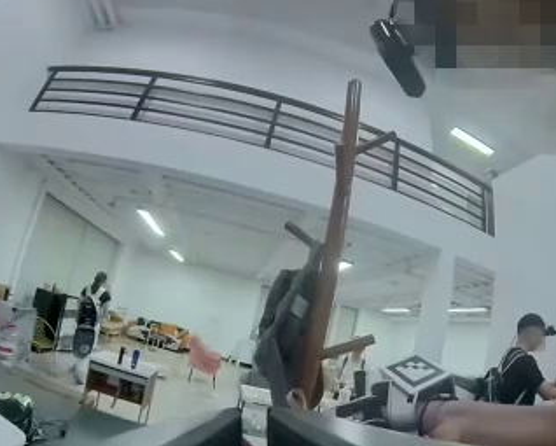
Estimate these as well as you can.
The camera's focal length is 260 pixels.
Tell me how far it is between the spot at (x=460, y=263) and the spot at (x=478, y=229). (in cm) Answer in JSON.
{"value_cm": 51.0}
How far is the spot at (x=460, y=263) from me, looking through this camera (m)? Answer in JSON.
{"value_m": 2.893}
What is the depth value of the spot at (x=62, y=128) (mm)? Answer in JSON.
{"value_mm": 2371}
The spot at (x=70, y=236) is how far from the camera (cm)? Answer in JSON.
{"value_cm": 417.0}
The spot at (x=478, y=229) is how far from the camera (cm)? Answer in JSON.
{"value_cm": 297.6}
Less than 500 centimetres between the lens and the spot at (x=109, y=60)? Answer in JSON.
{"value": true}
